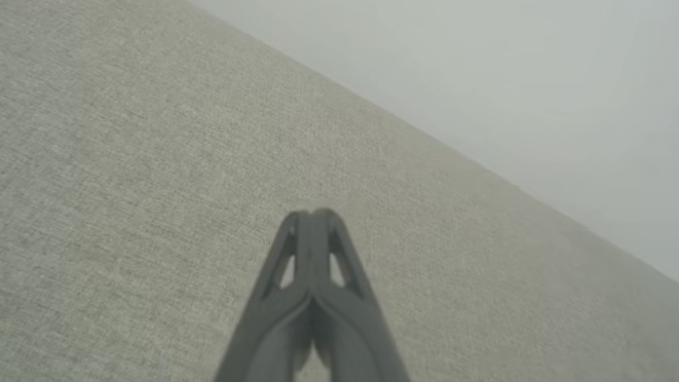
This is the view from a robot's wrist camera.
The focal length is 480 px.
Tell me the depth offset from the spot at (216, 199) to the spot at (136, 78). Measure in centimeters.
The spot at (136, 78) is farther by 4.0 centimetres.

Which sits in front relative to the camera, the spot at (163, 348) or the spot at (565, 173)?
That's the spot at (163, 348).

Could you estimate how far the spot at (470, 126) is from the camera (centimeters)?
About 69.2 centimetres.

